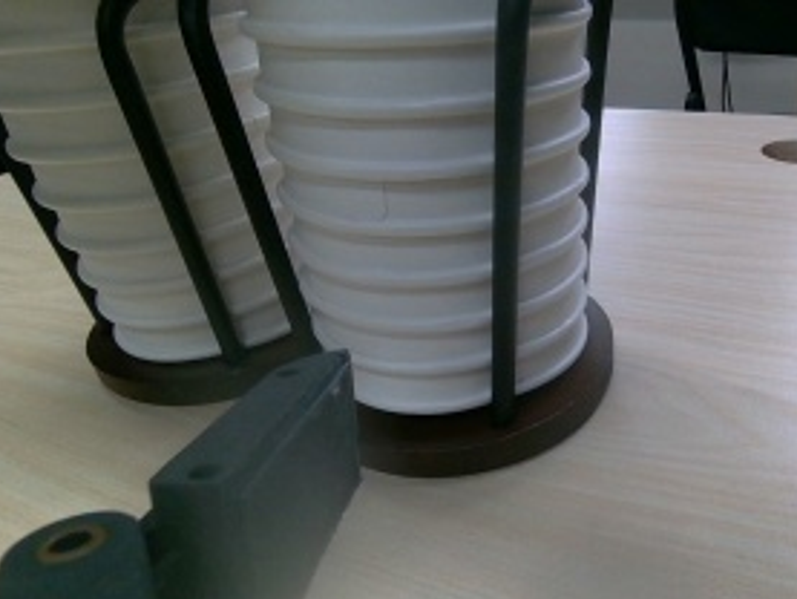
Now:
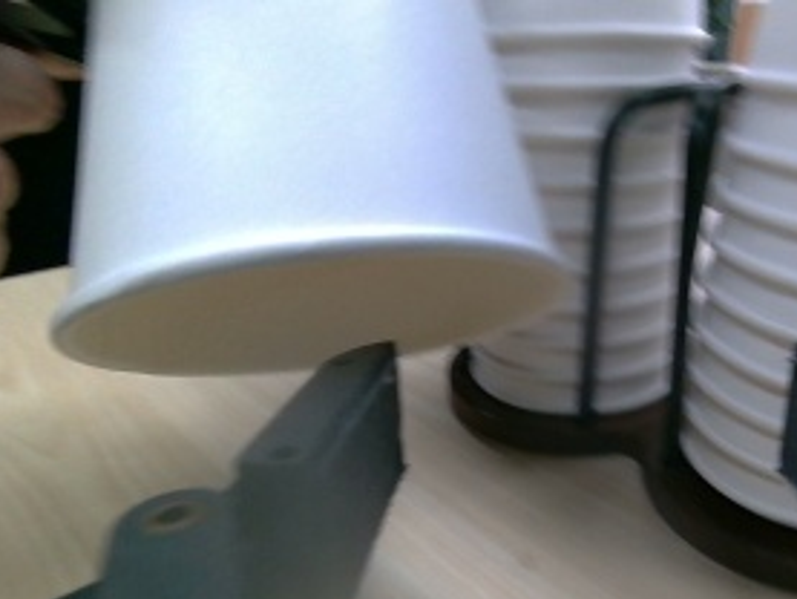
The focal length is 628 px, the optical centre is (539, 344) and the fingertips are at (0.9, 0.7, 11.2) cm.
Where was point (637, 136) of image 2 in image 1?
[136, 40]
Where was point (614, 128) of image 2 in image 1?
[112, 34]
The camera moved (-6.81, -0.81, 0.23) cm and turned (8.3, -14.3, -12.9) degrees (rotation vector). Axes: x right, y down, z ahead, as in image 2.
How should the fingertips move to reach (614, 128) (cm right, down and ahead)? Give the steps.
In image 1: (112, 34)
Lens distortion: small
Without the rotation = (112, 34) rotated by (-8.3, 14.3, 12.9) degrees = (383, 110)
Disparity in x = 383 - 614 = -231 px
Pixels from centre = 383 - 539 = -156 px
Depth = (focal length * move right - pixels from centre * move ahead) / disparity = (628 * (-6.81) - (-156) * 0.23) / (-231) = (-4276.68 - (-35.88)) / (-231) = -4240.8 / (-231) = 18.4 cm
Right of the camera = (x - centre x) * depth / focal length = (614 - 539) * 18.4 / 628 = 2.2 cm
Down from the camera = (y - centre y) * depth / focal length = (128 - 344) * 18.4 / 628 = -6.3 cm
From the fingertips = (right, down, depth) - fingertips = (2.2, -6.3, 18.4) - (0.9, 0.7, 11.2) = (1.3, -7.0, 7.2) cm
Would the fingertips close on that exact spot? no
